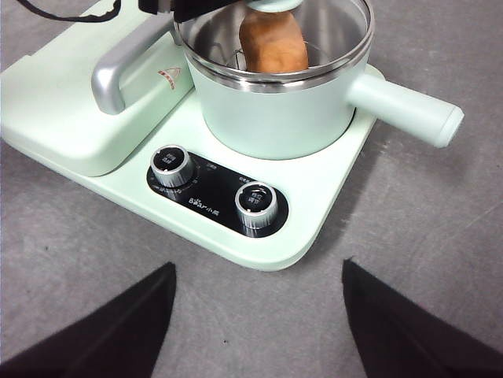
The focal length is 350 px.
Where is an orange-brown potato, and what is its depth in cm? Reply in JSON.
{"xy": [273, 43], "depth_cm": 28.7}
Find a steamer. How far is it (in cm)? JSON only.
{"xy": [274, 118], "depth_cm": 27.8}
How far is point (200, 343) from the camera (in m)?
0.291
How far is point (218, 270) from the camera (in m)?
0.326
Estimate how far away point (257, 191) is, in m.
0.282
